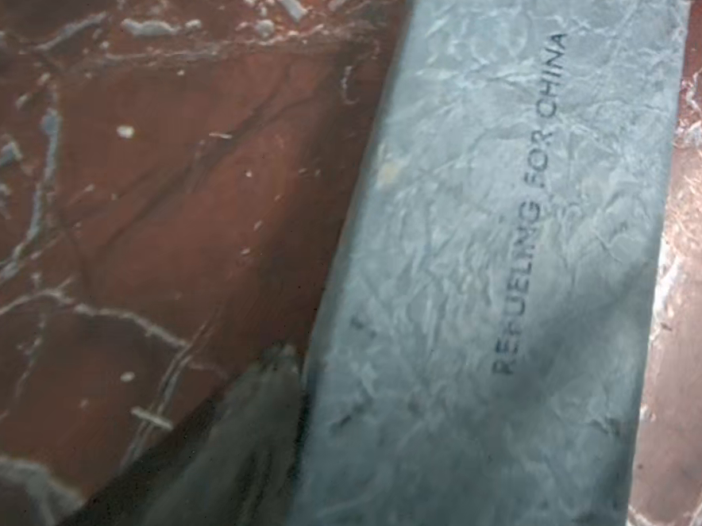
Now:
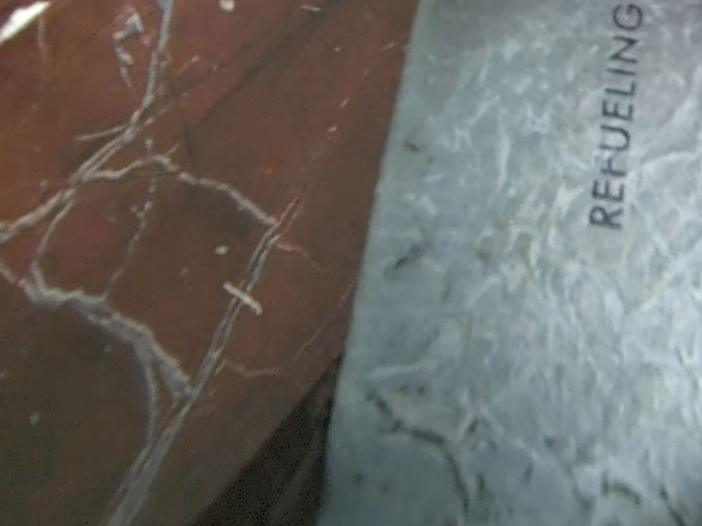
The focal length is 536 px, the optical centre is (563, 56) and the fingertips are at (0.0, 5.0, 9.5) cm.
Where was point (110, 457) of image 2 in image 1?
out of view
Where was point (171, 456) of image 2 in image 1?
out of view
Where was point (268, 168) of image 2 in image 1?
[177, 293]
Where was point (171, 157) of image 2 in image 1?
[64, 290]
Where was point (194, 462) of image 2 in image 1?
out of view
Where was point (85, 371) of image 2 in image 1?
out of view
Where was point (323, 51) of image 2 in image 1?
[233, 178]
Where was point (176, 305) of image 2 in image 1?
[75, 438]
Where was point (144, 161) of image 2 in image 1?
[31, 297]
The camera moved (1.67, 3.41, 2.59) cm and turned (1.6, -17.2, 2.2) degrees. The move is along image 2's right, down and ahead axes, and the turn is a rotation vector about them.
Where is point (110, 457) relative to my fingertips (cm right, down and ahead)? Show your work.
In image 1: out of view, so can't triangulate
Estimated depth ≈ 10.3 cm
Right of the camera ≈ -8.8 cm
Down from the camera ≈ 7.3 cm
Offset = (right, down, depth) − fingertips = (-8.8, 7.3, 10.3) − (0.0, 5.0, 9.5) = (-8.8, 2.3, 0.8) cm
Between the fingers? no
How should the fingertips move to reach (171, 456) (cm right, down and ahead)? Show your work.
In image 1: out of view, so can't triangulate
Estimated depth ≈ 10.2 cm
Right of the camera ≈ -7.5 cm
Down from the camera ≈ 7.2 cm
Offset = (right, down, depth) − fingertips = (-7.5, 7.2, 10.2) − (0.0, 5.0, 9.5) = (-7.5, 2.2, 0.7) cm
Between the fingers? no
